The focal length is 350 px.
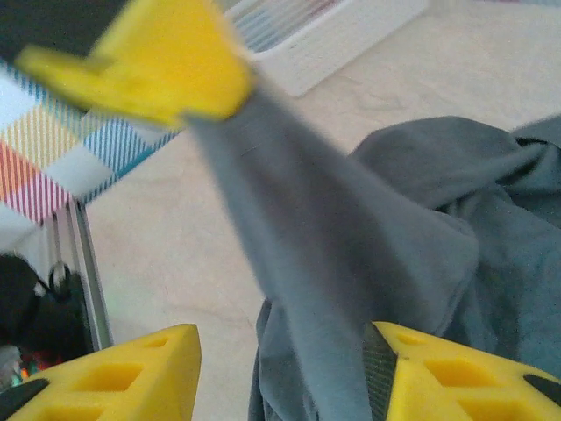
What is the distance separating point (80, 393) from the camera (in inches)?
2.37

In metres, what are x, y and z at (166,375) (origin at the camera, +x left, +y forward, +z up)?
(0.022, 0.069, -0.033)

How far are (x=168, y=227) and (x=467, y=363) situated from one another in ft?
1.52

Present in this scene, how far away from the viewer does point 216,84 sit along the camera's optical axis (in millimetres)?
94

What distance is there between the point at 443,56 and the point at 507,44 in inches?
2.87

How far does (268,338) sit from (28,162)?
56.9 centimetres

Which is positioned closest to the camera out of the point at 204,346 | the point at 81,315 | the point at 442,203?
the point at 442,203

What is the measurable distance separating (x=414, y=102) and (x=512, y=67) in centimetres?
11.5

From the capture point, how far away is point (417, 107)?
435 millimetres

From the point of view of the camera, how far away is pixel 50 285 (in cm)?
48.3

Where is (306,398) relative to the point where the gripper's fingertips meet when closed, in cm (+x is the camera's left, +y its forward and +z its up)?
(-1.9, 13.8, -9.1)

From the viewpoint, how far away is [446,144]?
286mm

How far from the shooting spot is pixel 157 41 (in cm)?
8.3

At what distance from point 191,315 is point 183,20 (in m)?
0.34

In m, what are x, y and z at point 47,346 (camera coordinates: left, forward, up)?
(0.261, 0.390, -0.154)

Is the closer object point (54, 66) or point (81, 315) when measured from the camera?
point (54, 66)

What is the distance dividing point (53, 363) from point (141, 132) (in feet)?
1.40

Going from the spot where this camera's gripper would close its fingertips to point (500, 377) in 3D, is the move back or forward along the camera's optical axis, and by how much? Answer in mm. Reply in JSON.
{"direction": "back", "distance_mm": 30}

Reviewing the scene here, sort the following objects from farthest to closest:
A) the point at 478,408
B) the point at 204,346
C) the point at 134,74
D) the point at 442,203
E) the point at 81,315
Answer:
the point at 81,315, the point at 204,346, the point at 442,203, the point at 134,74, the point at 478,408

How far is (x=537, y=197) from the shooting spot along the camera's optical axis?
0.28m

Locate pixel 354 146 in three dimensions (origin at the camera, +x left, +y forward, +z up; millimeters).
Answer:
(-99, 437, 82)

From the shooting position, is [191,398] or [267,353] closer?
[191,398]

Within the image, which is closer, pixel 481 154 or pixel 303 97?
pixel 481 154

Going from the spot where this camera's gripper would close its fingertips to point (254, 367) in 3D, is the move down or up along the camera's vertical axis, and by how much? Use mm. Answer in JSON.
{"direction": "down", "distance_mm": 100}

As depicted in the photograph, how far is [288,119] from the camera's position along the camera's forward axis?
0.360 ft

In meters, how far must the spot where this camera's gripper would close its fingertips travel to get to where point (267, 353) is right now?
0.18

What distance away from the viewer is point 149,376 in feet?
0.21
